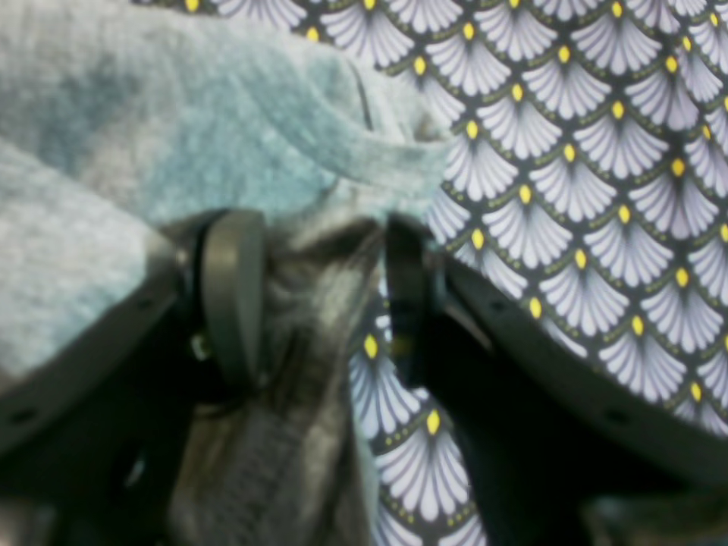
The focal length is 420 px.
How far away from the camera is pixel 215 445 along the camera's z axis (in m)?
0.091

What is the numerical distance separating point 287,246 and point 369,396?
5.1cm

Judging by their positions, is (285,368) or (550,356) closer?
(550,356)

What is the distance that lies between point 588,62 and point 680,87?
0.141ft

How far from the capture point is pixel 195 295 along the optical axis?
0.267 feet

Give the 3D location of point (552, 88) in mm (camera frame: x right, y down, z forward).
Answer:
(70, -70, 164)

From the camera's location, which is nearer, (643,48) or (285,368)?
(285,368)

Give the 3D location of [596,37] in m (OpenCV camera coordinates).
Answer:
(0.091, -0.093, 0.172)

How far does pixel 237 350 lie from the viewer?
0.084 meters

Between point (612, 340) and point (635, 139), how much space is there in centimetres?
7.9

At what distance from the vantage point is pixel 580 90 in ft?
0.546

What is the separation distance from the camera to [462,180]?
5.78 inches

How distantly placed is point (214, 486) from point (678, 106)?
0.215 metres

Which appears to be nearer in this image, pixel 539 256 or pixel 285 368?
pixel 285 368

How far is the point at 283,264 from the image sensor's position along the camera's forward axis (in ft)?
0.342

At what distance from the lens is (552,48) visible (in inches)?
6.56

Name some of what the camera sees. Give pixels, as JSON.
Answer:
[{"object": "T-shirt", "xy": [66, 152]}]

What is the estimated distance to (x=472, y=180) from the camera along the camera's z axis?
5.82 inches
